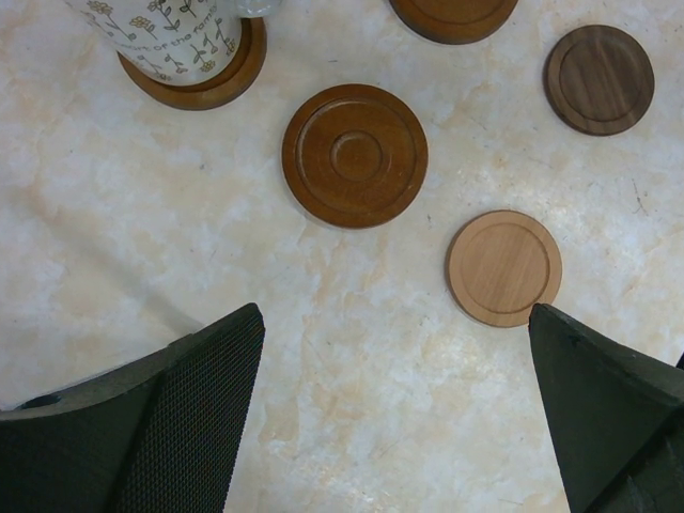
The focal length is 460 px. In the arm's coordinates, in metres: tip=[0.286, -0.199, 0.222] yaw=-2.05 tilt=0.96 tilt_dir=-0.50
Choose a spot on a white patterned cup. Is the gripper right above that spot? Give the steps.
White patterned cup: pixel (175, 36)
Where the gripper would land: (388, 305)
Gap right in the image ≈ -0.130 m
Gap up in the image ≈ 0.163 m
Image right, in the arm's axes = (cos(yaw), sin(yaw)) = (cos(-2.05), sin(-2.05)) = (-0.461, -0.887)
Image up, in the arm's axes = (-sin(yaw), cos(yaw)) = (0.887, -0.461)
Move = gap right * image right + gap up * image up = -0.130 * (-0.461, -0.887) + 0.163 * (0.887, -0.461) = (0.205, 0.040) m
Goal = tip + move = (0.286, -0.199) + (0.205, 0.040) = (0.491, -0.159) m
Distance to move = sqrt(0.205^2 + 0.040^2) = 0.209 m
Lined up (within 0.02 m)? 0.209 >= 0.02, so no
